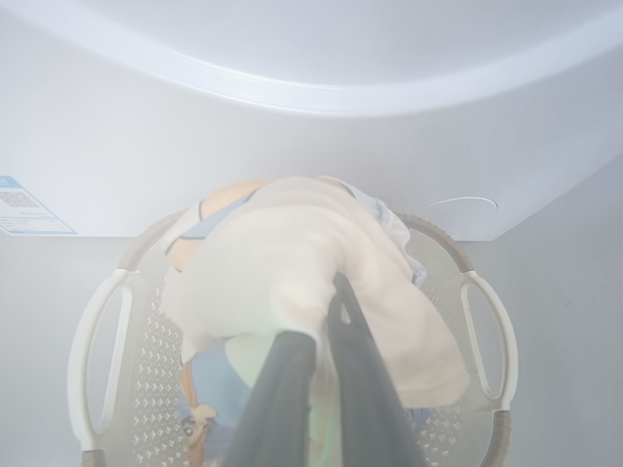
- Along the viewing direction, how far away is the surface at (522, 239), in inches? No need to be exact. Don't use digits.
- seventeen inches
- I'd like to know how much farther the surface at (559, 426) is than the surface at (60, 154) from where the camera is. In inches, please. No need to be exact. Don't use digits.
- four inches
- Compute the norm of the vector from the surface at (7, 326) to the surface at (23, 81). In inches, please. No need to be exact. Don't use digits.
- eleven inches
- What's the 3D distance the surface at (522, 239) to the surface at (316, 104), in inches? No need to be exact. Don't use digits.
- fifteen inches
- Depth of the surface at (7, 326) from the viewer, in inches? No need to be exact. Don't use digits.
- thirteen inches
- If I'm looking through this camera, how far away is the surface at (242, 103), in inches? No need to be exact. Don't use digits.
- eight inches
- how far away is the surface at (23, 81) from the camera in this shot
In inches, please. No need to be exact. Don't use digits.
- seven inches
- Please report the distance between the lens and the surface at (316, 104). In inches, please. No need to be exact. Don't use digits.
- eight inches
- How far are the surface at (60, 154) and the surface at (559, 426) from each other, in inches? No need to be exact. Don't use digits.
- twenty-two inches
